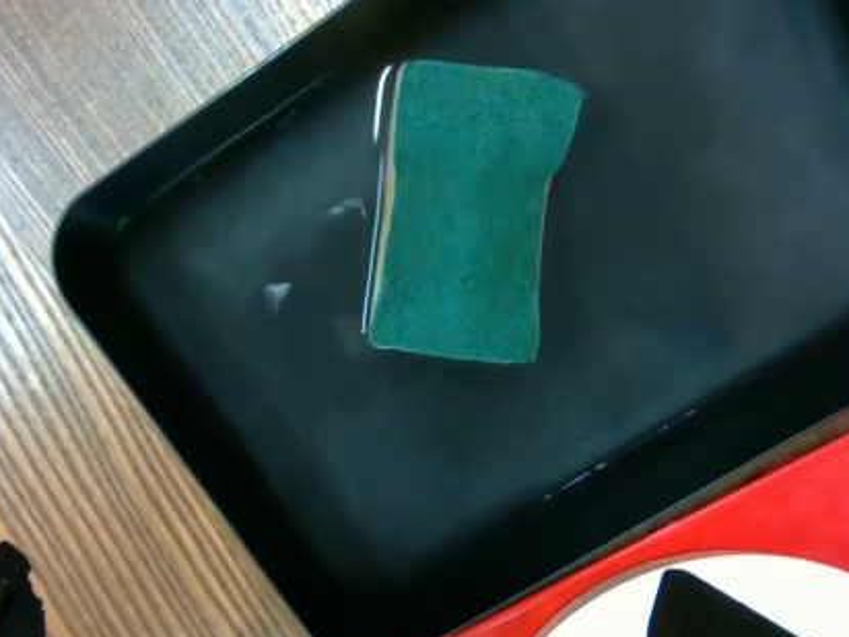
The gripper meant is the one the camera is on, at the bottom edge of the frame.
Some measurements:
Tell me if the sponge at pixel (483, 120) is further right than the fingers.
Yes.
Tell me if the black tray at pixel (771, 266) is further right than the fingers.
Yes.
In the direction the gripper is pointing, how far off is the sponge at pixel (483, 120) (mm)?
145 millimetres.
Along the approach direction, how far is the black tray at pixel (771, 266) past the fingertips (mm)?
159 millimetres.
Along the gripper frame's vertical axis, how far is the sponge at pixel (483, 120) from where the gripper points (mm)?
Up 52 millimetres.
